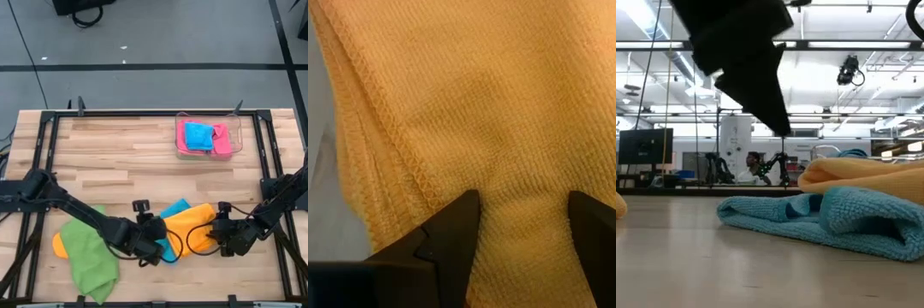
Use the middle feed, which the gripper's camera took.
| gripper tip distance to the orange towel seen at (524, 208) | 0.009 m |
